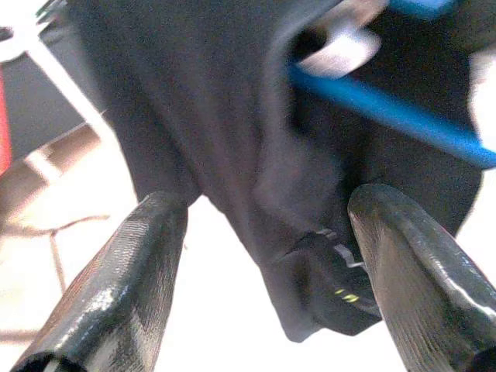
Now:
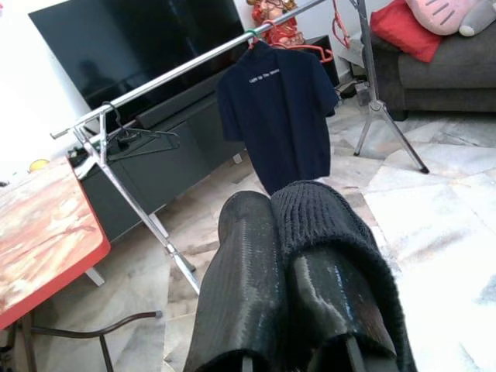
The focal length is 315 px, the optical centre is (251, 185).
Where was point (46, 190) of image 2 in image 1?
out of view
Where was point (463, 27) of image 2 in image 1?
out of view
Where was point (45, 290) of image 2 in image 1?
out of view
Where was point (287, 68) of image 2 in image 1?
out of view
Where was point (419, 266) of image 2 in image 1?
hidden
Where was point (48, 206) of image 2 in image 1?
out of view
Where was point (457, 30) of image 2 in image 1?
out of view
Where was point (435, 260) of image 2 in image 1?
hidden
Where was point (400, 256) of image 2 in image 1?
hidden
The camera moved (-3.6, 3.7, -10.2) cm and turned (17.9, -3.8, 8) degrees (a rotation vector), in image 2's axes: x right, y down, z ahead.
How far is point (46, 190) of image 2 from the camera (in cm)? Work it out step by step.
Match in image 1: out of view, so can't triangulate
Depth ≈ 83.0 cm
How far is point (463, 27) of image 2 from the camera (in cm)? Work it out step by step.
Match in image 1: out of view, so can't triangulate
Depth ≈ 133.4 cm
